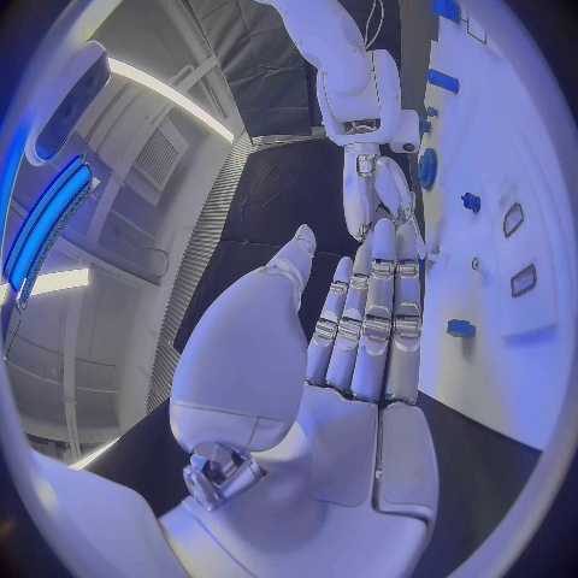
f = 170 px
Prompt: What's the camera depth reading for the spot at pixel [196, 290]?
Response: 1136 mm

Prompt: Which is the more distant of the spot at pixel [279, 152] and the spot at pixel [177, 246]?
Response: the spot at pixel [177, 246]

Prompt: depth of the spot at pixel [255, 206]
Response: 1144 mm

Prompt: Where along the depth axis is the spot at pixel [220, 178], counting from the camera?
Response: 1515 mm

